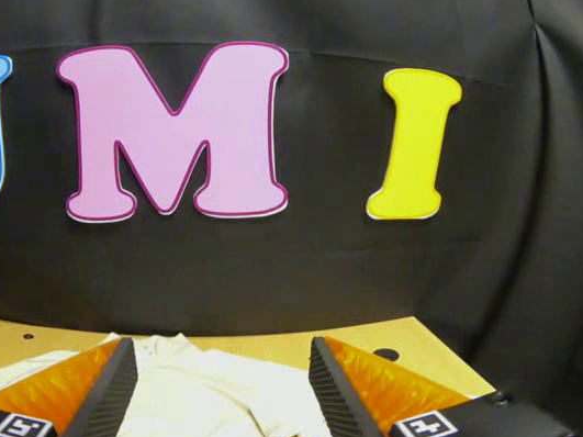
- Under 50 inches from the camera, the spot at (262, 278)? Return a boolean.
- True
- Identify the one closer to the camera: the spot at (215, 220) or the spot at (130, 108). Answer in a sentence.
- For the spot at (215, 220) versus the spot at (130, 108), closer to the camera is the spot at (130, 108).
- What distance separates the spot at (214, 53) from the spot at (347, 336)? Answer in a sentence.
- Taking depth into account, the spot at (214, 53) and the spot at (347, 336) are 26 inches apart.
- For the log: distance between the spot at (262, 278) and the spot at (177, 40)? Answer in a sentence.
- The Euclidean distance from the spot at (262, 278) to the spot at (177, 40) measures 19 inches.
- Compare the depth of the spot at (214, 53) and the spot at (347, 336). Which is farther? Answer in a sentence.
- Depth comparison of the spot at (214, 53) and the spot at (347, 336): the farther is the spot at (347, 336).
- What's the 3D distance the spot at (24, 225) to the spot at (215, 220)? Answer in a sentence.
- The estimated distance from the spot at (215, 220) to the spot at (24, 225) is 13 inches.
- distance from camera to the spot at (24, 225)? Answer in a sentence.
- In camera coordinates, the spot at (24, 225) has a depth of 19 inches.
